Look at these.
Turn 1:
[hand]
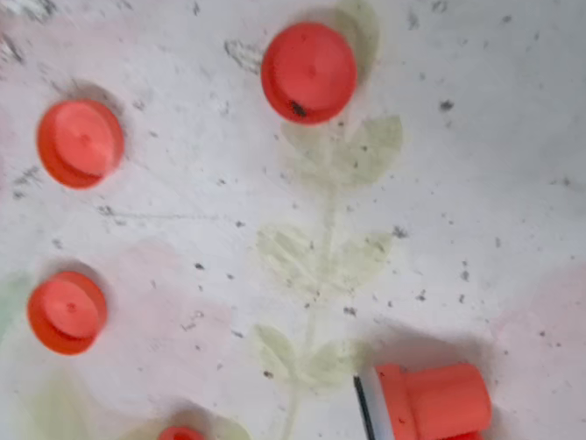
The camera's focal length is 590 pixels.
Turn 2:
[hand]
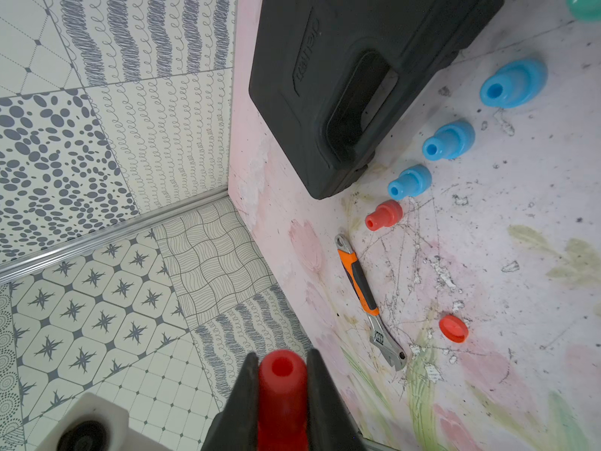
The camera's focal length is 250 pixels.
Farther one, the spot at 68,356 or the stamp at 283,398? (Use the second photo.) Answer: The spot at 68,356.
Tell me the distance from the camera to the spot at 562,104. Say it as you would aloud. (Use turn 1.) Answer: One hundred sixty-two millimetres.
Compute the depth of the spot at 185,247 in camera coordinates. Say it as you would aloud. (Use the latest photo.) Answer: Seven hundred twenty-nine millimetres.
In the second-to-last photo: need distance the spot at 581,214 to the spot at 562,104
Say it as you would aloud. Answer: Thirty millimetres.
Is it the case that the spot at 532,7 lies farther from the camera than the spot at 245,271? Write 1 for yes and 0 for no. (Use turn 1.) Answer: 0
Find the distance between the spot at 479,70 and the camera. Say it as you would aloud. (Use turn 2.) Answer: One hundred ninety-four millimetres.
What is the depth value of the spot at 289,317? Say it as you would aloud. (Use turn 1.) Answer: One hundred ninety-three millimetres.
